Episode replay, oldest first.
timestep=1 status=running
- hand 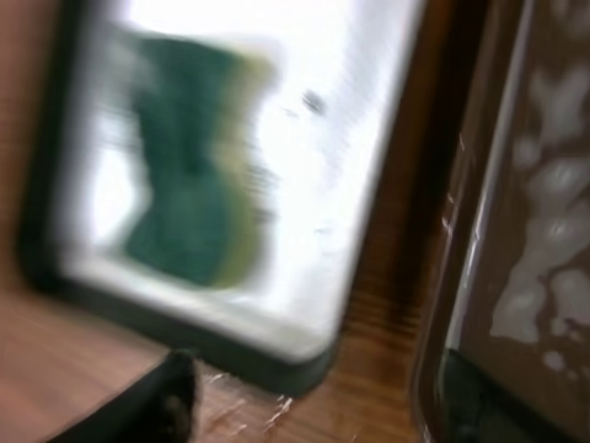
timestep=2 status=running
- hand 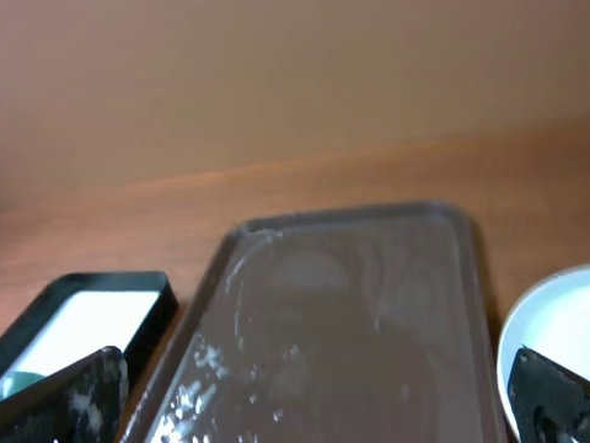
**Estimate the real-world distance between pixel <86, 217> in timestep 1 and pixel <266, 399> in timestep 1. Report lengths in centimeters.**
14.4 centimetres

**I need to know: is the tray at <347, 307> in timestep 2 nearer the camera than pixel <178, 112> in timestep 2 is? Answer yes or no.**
Yes

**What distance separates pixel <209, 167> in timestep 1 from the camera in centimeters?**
20.2 centimetres

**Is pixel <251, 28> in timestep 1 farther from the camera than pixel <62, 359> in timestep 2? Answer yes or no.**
No

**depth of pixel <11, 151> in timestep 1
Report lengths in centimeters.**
26.4 centimetres

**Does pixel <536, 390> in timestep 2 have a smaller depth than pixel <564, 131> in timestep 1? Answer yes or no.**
Yes

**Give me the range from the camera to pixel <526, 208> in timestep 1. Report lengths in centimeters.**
16.1 centimetres

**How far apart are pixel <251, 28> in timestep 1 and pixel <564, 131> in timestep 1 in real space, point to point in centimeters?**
14.9 centimetres

